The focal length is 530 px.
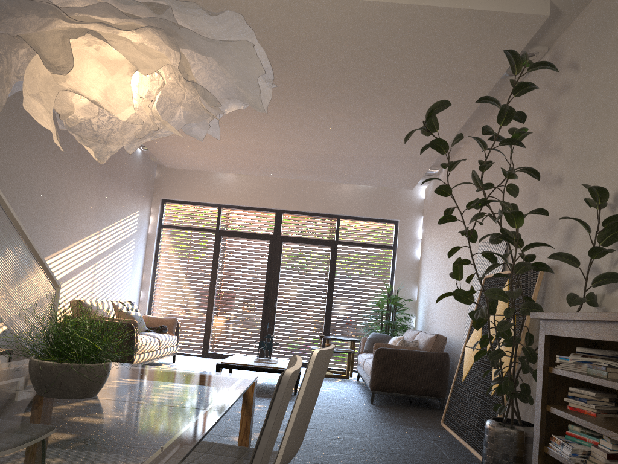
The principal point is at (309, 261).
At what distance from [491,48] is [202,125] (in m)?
3.45

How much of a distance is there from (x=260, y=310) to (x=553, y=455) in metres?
7.40

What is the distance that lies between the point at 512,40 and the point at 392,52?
1.01m

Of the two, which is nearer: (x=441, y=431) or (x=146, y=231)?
(x=441, y=431)

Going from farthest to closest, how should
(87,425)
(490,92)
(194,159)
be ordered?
(194,159), (490,92), (87,425)

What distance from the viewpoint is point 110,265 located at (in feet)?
27.7

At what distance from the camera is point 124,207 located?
8768 millimetres

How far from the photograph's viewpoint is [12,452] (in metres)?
1.03

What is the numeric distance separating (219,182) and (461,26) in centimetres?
659

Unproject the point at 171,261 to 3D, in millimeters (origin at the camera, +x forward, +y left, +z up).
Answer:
(10227, 2639, -9)

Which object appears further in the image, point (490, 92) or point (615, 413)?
point (490, 92)

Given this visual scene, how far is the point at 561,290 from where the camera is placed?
405 cm

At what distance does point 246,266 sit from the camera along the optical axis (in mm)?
10203

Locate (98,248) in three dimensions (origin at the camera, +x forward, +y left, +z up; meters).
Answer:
(7.93, 3.12, 0.19)

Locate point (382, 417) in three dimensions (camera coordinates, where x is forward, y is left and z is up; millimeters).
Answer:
(5689, -787, -1656)

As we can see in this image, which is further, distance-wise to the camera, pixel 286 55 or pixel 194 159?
pixel 194 159

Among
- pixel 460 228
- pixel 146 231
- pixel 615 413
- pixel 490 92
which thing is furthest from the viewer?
pixel 146 231

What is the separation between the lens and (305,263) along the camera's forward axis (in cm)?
1019

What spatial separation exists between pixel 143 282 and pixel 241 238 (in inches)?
78.7

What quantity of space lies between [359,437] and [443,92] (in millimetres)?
3526

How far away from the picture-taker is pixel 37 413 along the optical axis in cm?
137

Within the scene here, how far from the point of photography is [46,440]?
114 centimetres

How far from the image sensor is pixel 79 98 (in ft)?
5.82
